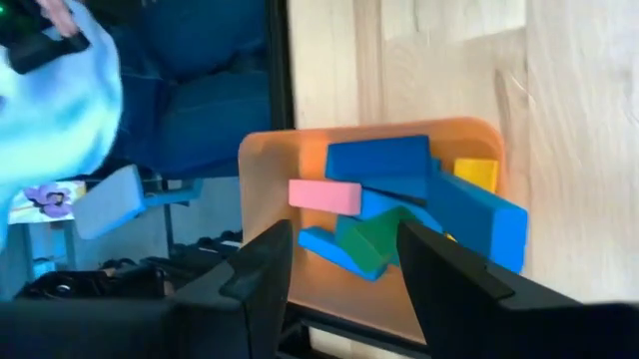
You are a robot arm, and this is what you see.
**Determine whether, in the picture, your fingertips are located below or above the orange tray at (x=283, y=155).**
In the picture, the fingertips are below the orange tray at (x=283, y=155).

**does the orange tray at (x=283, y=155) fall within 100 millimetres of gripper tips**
no

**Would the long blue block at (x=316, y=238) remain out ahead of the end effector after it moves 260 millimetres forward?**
no

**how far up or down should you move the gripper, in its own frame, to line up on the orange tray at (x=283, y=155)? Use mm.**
Move the gripper 24 millimetres down.

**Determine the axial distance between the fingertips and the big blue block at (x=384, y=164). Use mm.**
Estimated 120 millimetres.

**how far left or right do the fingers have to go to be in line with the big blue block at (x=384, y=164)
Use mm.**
That's 36 millimetres to the right.

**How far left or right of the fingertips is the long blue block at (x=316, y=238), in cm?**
I'd say 1.3 centimetres to the left.

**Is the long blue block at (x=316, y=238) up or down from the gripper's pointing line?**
You'd move down.

